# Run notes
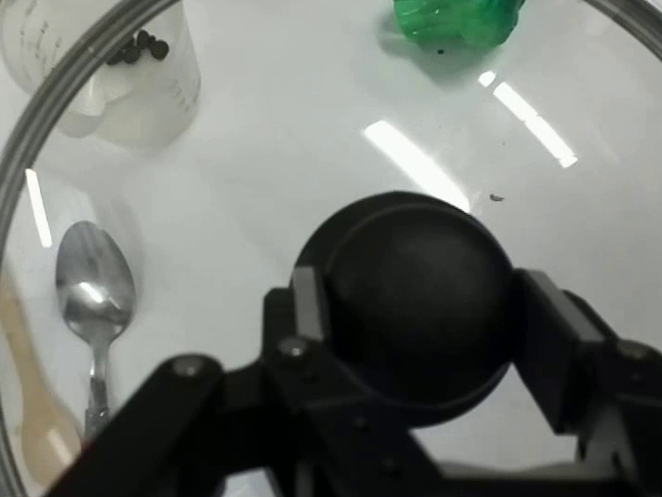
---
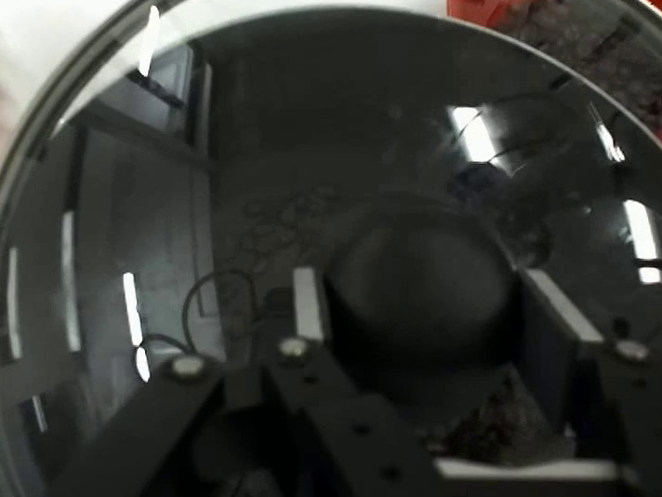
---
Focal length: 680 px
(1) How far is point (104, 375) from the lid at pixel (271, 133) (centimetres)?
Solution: 9.3
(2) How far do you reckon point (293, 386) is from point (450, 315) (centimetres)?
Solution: 5.6
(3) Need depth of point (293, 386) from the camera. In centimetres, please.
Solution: 11.4
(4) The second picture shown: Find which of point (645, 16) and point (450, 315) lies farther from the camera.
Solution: point (645, 16)
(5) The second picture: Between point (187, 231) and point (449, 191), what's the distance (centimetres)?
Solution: 8.4
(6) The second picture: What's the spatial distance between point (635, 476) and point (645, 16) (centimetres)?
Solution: 17.9
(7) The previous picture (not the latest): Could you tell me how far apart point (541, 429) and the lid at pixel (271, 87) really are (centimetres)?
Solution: 22.5
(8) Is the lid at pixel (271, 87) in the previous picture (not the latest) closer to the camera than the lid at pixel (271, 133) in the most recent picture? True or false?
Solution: False
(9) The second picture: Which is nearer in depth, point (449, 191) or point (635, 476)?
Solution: point (635, 476)
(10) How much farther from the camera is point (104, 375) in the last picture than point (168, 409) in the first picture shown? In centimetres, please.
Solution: 10.0
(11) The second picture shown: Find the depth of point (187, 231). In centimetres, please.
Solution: 21.4
